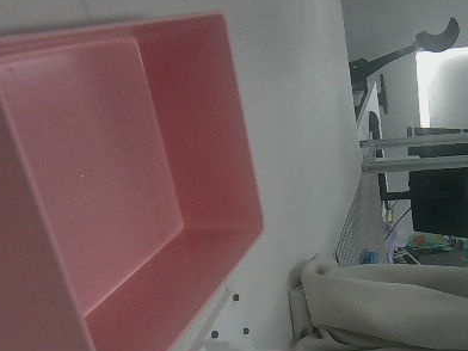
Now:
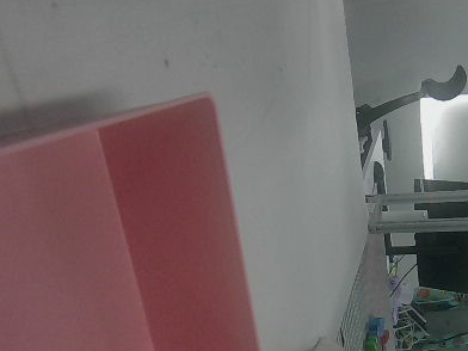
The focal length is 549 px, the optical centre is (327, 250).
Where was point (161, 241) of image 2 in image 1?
[187, 131]
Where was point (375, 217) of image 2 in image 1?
[368, 159]
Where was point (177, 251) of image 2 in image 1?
[199, 138]
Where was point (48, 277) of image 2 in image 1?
[110, 146]
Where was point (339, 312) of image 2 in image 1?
[334, 236]
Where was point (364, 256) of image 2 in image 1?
[358, 193]
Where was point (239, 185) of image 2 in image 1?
[243, 106]
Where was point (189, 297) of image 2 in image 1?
[208, 176]
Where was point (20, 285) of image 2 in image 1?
[94, 148]
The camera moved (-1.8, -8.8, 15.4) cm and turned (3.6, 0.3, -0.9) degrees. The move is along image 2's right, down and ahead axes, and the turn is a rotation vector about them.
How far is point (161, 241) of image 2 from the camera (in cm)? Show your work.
Match in image 1: (187, 131)
Lens distortion: small
Without the rotation = (187, 131) rotated by (-3.6, -0.3, 0.9) degrees = (187, 164)
Parallax in y = 164 − 241 = -77 px
Pixels from centre = 164 − 250 = -86 px
Depth = (focal length × move down − pixels from centre × move ahead) / parallax = (549 × (-8.8) − (-86) × 15.4) / (-77) = (-4831.2 − (-1324.4)) / (-77) = -3506.8 / (-77) = 45.5 cm
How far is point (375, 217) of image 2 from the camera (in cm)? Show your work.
Match in image 1: (368, 159)
Lens distortion: small
Without the rotation = (368, 159) rotated by (-3.6, -0.3, 0.9) degrees = (366, 195)
Parallax in y = 195 − 217 = -22 px
Pixels from centre = 195 − 250 = -55 px
Depth = (focal length × move down − pixels from centre × move ahead) / parallax = (549 × (-8.8) − (-55) × 15.4) / (-22) = (-4831.2 − (-847)) / (-22) = -3984.2 / (-22) = 181.1 cm
